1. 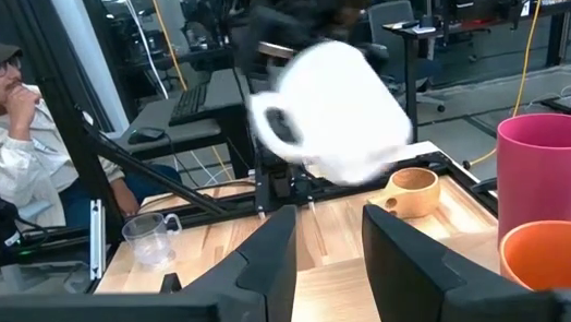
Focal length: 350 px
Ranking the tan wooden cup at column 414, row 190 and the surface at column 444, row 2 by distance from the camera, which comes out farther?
The surface at column 444, row 2.

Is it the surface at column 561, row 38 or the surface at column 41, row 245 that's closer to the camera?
The surface at column 41, row 245.

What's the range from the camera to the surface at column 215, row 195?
Around 0.87 meters.

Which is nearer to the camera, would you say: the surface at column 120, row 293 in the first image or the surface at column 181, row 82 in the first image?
The surface at column 120, row 293 in the first image.

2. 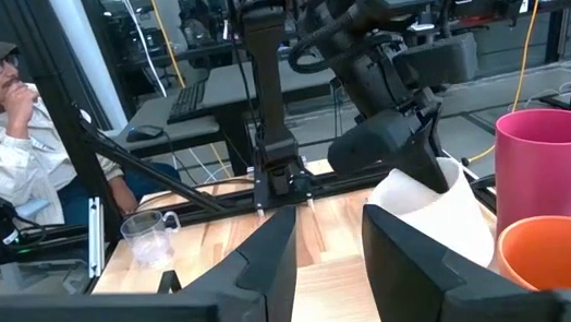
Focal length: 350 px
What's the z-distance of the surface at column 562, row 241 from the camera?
Around 0.22 meters.

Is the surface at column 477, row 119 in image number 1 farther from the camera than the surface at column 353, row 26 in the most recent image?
Yes.

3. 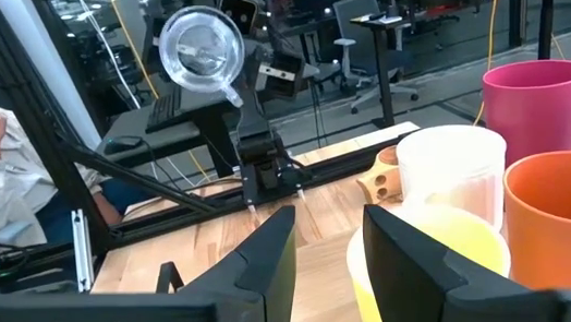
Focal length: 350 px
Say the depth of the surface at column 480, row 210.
Around 0.27 meters.

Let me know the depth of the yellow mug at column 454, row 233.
Around 0.21 meters.

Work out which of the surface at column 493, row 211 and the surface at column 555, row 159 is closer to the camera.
The surface at column 555, row 159.

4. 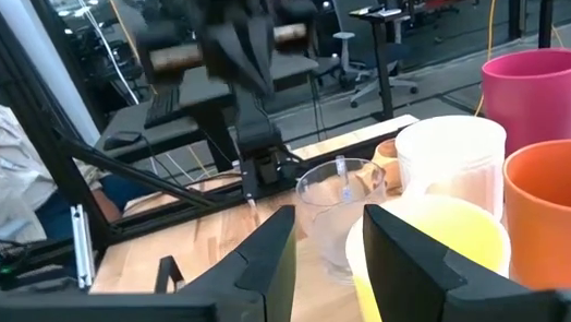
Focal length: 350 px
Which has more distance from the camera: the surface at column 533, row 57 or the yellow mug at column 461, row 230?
The surface at column 533, row 57.

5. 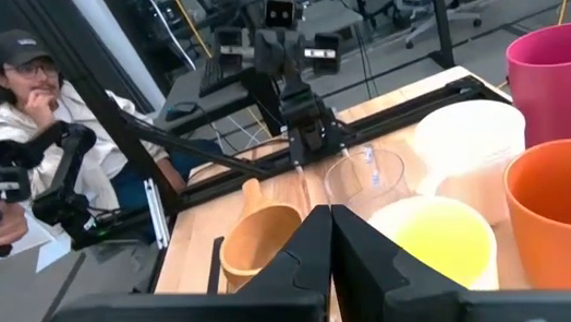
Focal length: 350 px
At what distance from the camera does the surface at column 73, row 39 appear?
Around 0.68 meters.

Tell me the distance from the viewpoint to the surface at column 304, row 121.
Around 0.76 meters.

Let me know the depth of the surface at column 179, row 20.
Around 3.70 meters.

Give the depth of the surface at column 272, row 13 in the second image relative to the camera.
Around 0.53 meters.

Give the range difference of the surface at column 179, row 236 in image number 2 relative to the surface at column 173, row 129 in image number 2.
Around -0.49 meters.

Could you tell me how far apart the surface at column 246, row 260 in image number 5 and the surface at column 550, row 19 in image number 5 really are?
Around 3.42 meters.

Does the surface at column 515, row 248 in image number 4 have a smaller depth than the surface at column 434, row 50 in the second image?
Yes.

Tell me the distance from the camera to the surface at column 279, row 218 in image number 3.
Around 0.09 meters.

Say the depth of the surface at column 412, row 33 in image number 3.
Around 3.68 meters.

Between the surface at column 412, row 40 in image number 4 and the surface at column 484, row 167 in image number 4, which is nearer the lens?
The surface at column 484, row 167 in image number 4.

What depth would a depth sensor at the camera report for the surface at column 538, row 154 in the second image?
Around 0.26 meters.

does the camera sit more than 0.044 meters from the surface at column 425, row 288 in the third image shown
Yes.

